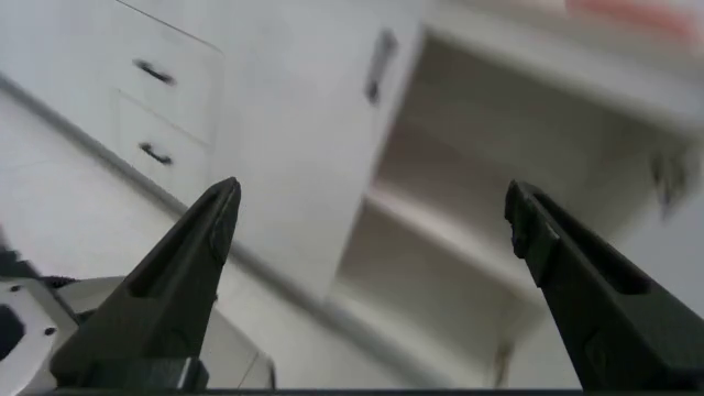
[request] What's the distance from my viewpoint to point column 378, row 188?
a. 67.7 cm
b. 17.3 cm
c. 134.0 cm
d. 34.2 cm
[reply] a
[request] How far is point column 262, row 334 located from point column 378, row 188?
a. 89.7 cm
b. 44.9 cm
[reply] b
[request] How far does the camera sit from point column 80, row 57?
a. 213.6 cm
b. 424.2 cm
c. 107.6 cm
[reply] c
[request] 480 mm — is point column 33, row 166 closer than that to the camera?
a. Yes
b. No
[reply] b
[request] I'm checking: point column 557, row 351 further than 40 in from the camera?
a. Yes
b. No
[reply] b
